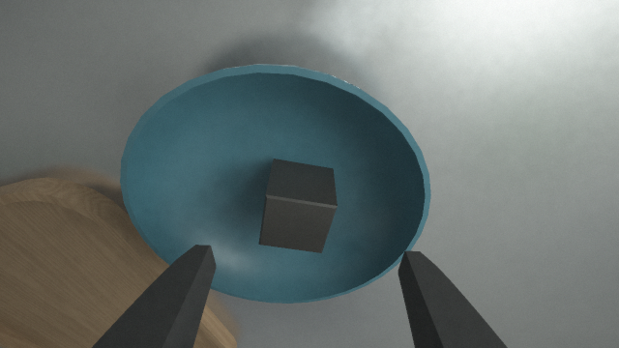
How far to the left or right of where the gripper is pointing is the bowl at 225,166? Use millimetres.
55 millimetres to the left

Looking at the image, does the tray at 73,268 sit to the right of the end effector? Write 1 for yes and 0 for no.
0

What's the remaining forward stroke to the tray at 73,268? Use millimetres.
Around 65 millimetres

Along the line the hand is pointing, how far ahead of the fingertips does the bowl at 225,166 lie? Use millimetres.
Around 67 millimetres

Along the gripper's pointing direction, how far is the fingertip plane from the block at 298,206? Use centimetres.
Around 2.9 centimetres

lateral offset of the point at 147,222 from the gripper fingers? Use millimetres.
95 millimetres to the left

